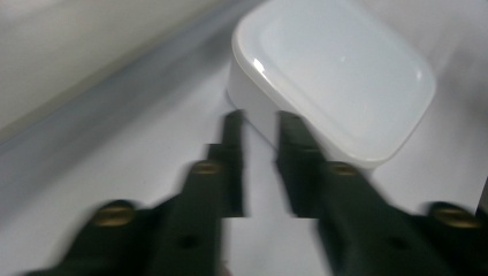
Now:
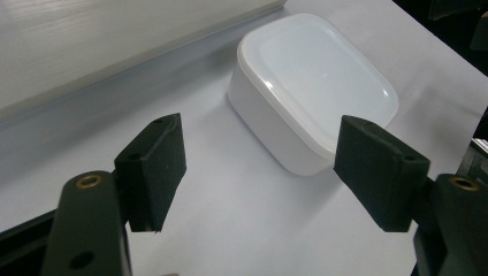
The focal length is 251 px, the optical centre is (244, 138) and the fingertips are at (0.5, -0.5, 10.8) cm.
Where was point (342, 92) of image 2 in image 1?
[366, 78]
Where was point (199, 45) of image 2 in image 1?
[189, 34]
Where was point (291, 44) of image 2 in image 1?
[297, 25]
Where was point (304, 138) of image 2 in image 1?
[322, 143]
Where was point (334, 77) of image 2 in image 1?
[355, 60]
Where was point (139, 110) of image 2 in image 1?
[136, 120]
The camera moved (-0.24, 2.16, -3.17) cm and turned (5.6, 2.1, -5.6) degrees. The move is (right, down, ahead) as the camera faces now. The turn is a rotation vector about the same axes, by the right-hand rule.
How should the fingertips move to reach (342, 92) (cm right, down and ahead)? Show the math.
Same point in image 1: (366, 78)
Lens distortion: small
Corrected for the turn = (366, 78) rotated by (-5.6, -2.1, 5.6) degrees = (357, 115)
Shift in y = 115 - 92 = 23 px
Pixels from centre = 115 - 138 = -23 px
Depth = (focal length * move down - pixels from centre * move ahead) / shift = (251 * 2.16 - (-23) * (-3.17)) / 23 = (542.16 - 72.91) / 23 = 469.25 / 23 = 20.4 cm
Right of the camera = (x - centre x) * depth / focal length = (342 - 244) * 20.4 / 251 = 8.0 cm
Down from the camera = (y - centre y) * depth / focal length = (92 - 138) * 20.4 / 251 = -3.7 cm
Offset = (right, down, depth) - fingertips = (8.0, -3.7, 20.4) - (0.5, -0.5, 10.8) = (7.5, -3.2, 9.6) cm
Is that point where the fingertips would close? no
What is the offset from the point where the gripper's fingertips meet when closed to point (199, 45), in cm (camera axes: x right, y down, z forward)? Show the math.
Same point in image 1: (189, 34)
Lens distortion: small
Corrected for the turn = (189, 34) rotated by (-5.6, -2.1, 5.6) degrees = (190, 56)
Shift in y = 56 - 45 = 11 px
Pixels from centre = 56 - 138 = -82 px
Depth = (focal length * move down - pixels from centre * move ahead) / shift = (251 * 2.16 - (-82) * (-3.17)) / 11 = (542.16 - 259.94) / 11 = 282.22 / 11 = 25.7 cm
Right of the camera = (x - centre x) * depth / focal length = (199 - 244) * 25.7 / 251 = -4.6 cm
Down from the camera = (y - centre y) * depth / focal length = (45 - 138) * 25.7 / 251 = -9.5 cm
Offset = (right, down, depth) - fingertips = (-4.6, -9.5, 25.7) - (0.5, -0.5, 10.8) = (-5.1, -9.0, 14.9) cm
Is that point where the fingertips would close? no
